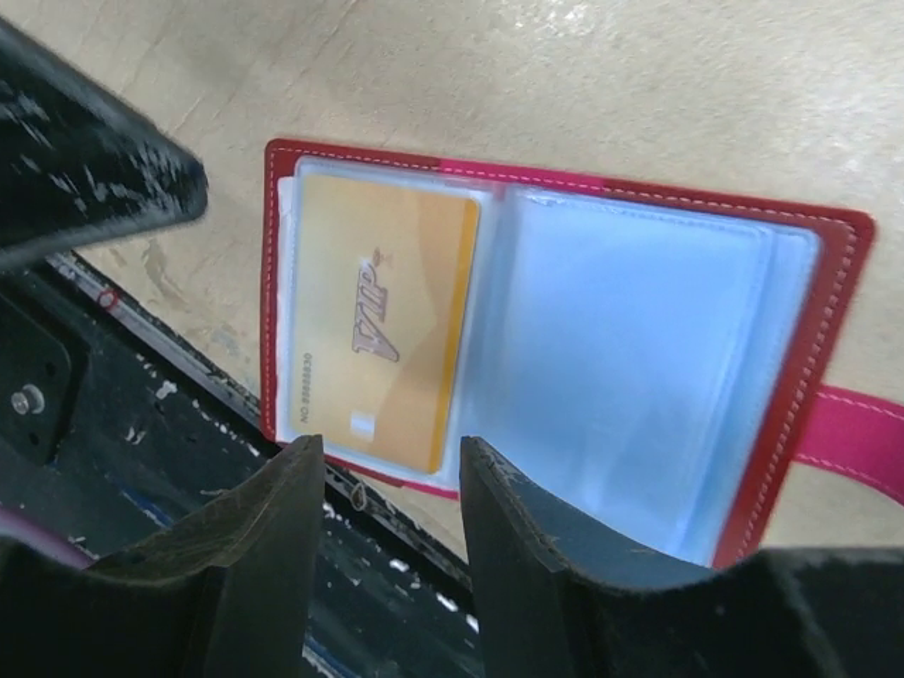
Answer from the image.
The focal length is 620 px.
Q: camera to the golden card distance pls
In centimetres, please. Format: JSON
A: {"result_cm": 17.5}
Q: Along whichever side is longest, how long is the golden card in centimetres? Format: JSON
A: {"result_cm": 8.4}
Q: Based on this photo, what's the distance between the red cover near (841,226) and the golden card near (387,236) in centimetres? Format: JSON
A: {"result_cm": 10.8}
